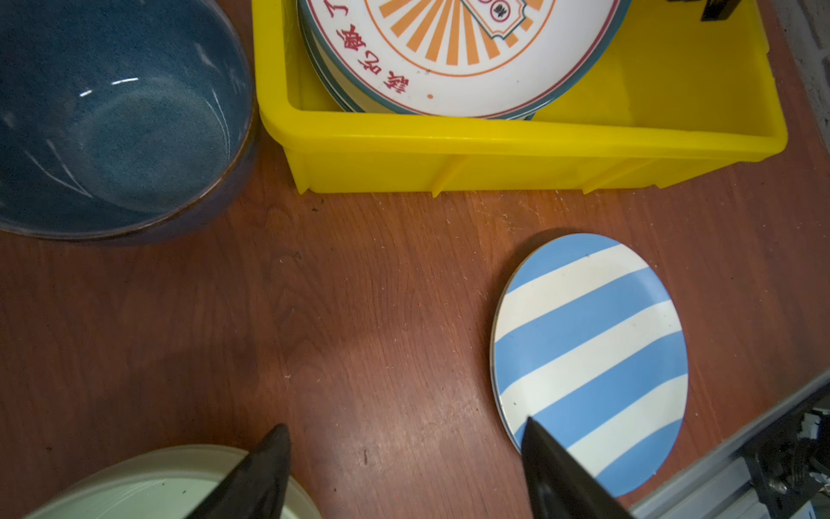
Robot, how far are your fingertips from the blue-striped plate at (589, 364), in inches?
Around 9.1 inches
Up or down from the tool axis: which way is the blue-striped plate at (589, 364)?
Down
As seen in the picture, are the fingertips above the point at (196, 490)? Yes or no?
Yes
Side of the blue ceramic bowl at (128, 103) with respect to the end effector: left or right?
Left
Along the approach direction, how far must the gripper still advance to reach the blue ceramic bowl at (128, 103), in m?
Around 0.152 meters
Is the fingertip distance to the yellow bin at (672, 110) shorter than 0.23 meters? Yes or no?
No
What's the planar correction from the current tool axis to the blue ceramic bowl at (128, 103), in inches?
6.9 inches to the left, 3.7 inches up
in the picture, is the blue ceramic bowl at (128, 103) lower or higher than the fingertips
Higher
